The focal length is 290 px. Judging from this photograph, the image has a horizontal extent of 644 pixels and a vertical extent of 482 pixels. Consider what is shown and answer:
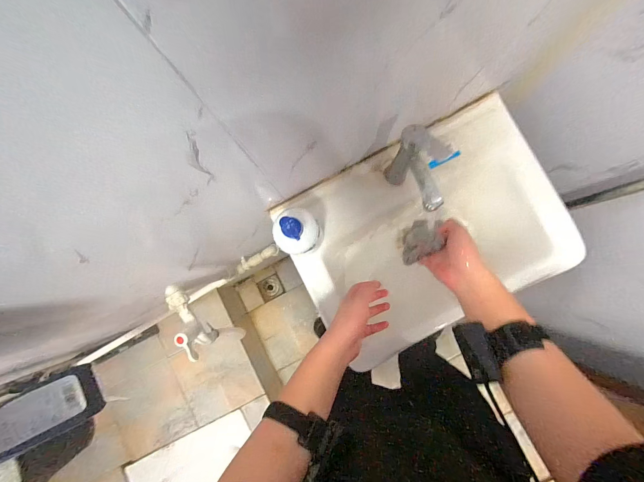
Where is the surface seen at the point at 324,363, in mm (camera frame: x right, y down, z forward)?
(3, 164, 385)

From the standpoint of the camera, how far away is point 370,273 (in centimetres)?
64.5

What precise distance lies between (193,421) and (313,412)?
108.4cm

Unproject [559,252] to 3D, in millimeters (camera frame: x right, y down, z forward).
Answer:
(446, 22, 539)

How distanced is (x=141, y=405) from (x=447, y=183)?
1382 millimetres

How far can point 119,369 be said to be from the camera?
112.8cm

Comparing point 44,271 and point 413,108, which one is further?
point 44,271

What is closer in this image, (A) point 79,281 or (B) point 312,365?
(B) point 312,365

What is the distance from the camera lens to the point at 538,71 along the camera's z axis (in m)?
0.526

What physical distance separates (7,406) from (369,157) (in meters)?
0.685

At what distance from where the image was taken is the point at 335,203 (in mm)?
567

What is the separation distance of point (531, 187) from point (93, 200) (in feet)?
2.973

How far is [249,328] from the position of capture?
1.333 metres

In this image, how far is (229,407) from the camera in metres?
1.185

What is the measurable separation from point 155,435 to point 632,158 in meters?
1.663

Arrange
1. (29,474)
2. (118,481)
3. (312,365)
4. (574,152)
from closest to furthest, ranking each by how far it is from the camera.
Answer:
(312,365), (574,152), (29,474), (118,481)

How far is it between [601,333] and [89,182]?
4.220 ft

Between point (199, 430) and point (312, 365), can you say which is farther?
point (199, 430)

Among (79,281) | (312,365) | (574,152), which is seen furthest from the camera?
(79,281)

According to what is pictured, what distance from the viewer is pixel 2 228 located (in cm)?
44.2

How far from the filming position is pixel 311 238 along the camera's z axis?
0.457m

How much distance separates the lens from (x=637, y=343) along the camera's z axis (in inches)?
25.91

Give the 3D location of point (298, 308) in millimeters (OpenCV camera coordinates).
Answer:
(-112, 326, 1379)
